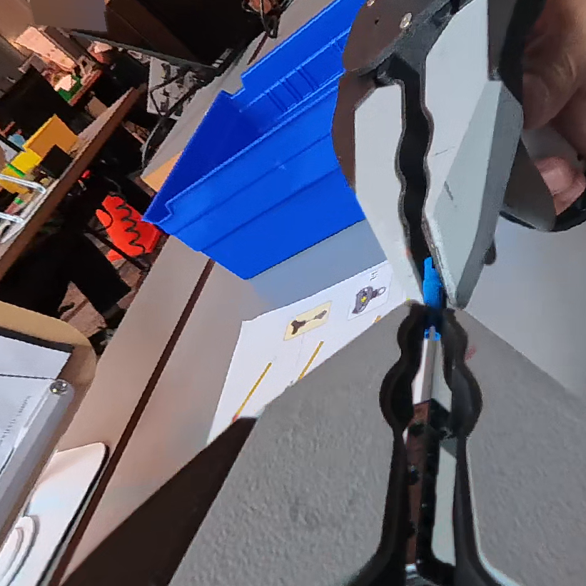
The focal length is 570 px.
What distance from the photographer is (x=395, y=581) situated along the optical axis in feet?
0.237

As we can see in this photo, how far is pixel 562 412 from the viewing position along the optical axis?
0.087m

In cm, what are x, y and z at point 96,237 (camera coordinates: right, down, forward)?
(-86.3, -22.7, 309.2)

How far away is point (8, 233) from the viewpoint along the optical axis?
6.750ft

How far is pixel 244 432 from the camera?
9.5 cm

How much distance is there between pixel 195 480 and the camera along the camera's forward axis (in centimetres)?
8.7

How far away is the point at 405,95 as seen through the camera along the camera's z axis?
199 mm

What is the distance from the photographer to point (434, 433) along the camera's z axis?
166 millimetres

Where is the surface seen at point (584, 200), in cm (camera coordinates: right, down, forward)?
(13.3, -4.2, 24.4)

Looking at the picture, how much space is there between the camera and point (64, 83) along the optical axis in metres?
5.647

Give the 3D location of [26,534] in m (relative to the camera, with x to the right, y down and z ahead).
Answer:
(-0.222, 0.216, 0.550)

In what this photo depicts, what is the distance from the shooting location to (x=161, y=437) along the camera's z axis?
50.1 centimetres
